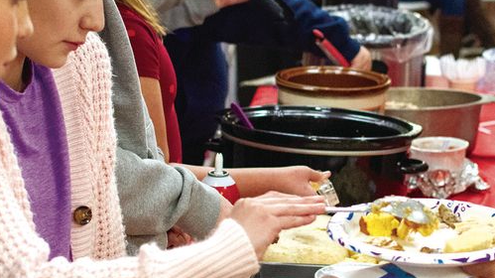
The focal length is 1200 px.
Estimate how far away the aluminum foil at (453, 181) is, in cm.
288.1
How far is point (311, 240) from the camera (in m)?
2.381
